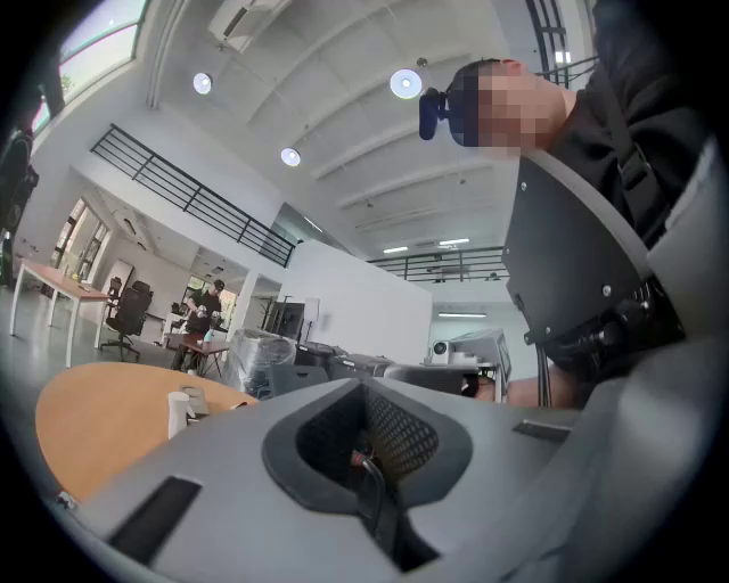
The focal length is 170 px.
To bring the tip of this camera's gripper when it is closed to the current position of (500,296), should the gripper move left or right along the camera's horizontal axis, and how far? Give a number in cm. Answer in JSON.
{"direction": "right", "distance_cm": 333.0}

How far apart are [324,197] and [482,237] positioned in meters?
7.36

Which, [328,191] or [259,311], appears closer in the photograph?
[328,191]

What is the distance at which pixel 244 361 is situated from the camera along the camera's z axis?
5.051 feet

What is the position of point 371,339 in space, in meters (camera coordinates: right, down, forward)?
(0.142, 0.935, 3.049)

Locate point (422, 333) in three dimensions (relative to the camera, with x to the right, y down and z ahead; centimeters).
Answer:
(93.6, 72.0, 265.2)

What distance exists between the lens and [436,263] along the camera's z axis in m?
5.13

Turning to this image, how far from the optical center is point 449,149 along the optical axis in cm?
407.6

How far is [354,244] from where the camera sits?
28.561 feet

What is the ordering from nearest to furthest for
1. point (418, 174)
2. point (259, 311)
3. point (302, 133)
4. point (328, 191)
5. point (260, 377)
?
1. point (260, 377)
2. point (302, 133)
3. point (418, 174)
4. point (328, 191)
5. point (259, 311)

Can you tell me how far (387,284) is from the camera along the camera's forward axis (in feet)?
11.00

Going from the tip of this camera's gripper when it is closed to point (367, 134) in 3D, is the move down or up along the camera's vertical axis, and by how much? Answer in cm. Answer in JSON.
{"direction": "up", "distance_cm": 477.5}

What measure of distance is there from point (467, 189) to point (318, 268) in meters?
5.78

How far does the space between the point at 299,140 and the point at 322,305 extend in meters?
5.61

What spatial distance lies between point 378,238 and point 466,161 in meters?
5.49

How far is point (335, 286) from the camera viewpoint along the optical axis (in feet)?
13.38

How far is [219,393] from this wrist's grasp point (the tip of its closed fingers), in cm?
136.1

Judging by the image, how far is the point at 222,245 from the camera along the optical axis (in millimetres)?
3942

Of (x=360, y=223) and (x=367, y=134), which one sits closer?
(x=367, y=134)

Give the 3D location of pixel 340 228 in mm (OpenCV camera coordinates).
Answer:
(-1131, -2846, 7794)

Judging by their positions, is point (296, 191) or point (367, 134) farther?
point (296, 191)

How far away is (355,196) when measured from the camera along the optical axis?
6.74m

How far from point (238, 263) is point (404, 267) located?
5236 millimetres

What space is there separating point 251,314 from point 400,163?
930.0 centimetres

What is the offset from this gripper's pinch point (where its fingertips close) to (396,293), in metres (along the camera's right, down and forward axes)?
(0.606, 0.032, 3.060)

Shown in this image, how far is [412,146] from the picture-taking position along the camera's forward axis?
14.197 ft

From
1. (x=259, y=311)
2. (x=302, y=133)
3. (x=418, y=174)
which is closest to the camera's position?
(x=302, y=133)
